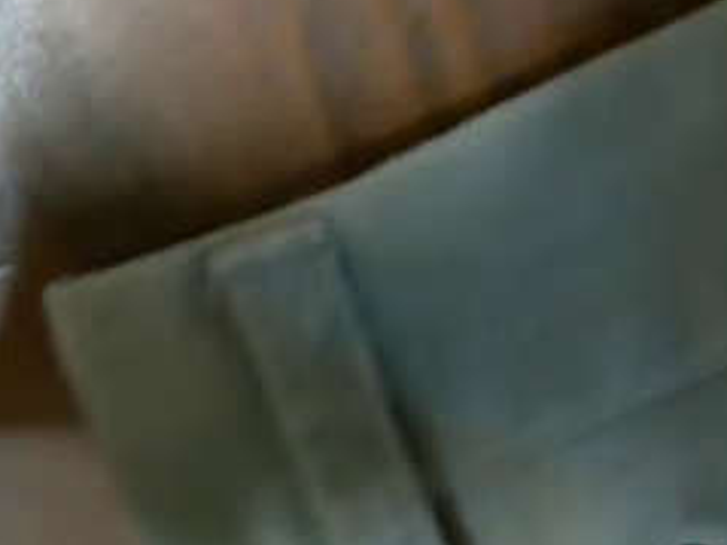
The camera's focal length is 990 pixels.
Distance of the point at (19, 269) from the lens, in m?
0.103 m.
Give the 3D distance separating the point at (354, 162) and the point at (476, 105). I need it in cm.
1.4 cm.
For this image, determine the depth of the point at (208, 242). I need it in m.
0.105 m.
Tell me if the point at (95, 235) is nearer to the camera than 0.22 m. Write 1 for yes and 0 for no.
1
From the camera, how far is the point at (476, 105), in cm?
10.3 cm.
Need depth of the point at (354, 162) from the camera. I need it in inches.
4.1 in.
